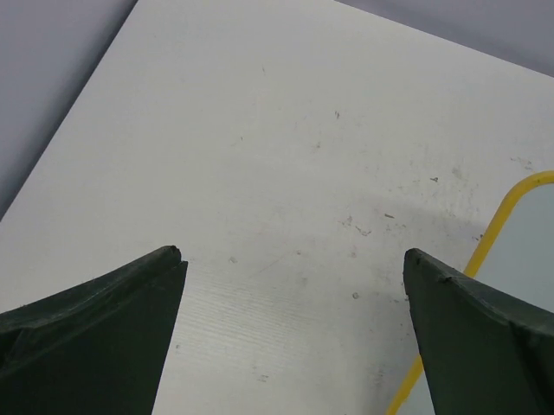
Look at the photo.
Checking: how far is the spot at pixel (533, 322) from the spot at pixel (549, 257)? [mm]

That's roughly 211 mm.

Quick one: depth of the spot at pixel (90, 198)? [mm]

It's roughly 406 mm from the lens.

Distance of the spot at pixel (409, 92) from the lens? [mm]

Maybe 544 mm.

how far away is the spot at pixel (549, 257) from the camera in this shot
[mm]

235 mm from the camera.

